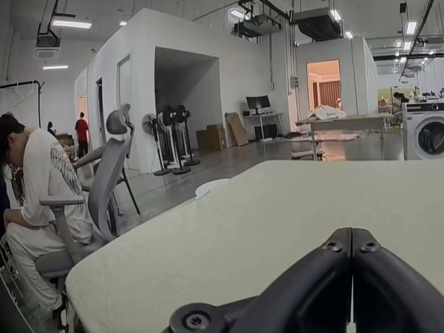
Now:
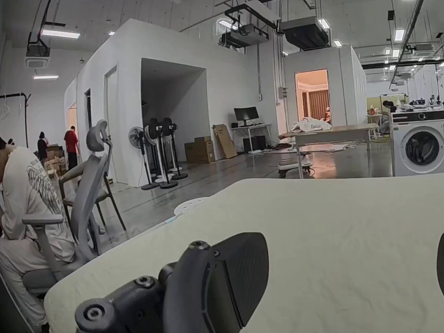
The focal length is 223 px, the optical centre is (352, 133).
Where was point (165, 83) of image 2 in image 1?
[177, 72]
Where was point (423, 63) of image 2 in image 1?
[434, 56]
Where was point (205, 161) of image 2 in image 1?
[217, 148]
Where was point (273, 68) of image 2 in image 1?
[285, 57]
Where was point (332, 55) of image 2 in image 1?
[344, 46]
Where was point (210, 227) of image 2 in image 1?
[242, 202]
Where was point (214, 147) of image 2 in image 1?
[226, 134]
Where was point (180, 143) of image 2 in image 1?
[192, 130]
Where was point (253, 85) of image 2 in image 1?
[265, 74]
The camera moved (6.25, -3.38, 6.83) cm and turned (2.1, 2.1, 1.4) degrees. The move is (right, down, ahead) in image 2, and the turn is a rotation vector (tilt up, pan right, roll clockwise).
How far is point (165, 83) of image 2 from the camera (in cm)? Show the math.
Match in image 1: (177, 72)
Lens distortion: too large to triangulate
Depth by eye ≈ 469.5 cm
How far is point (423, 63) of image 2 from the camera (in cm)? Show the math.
Match in image 1: (434, 56)
Lens distortion: too large to triangulate
Depth by eye ≈ 783.3 cm
